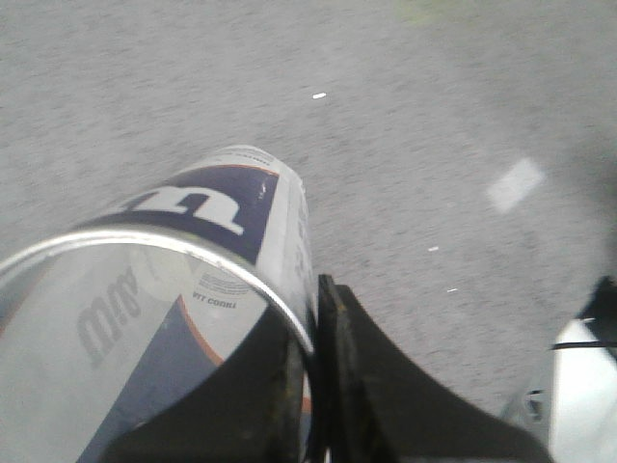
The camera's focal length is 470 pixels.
In this photo, of point column 151, row 360 and point column 394, row 355, the one closer to the camera is point column 394, row 355.
The z-distance from the camera to point column 15, row 56 is thirty-three centimetres.
Relative to the camera, point column 437, row 79 sits at a depth of forty-five centimetres.
Between point column 394, row 355 and point column 151, row 360, the distance is ten centimetres.
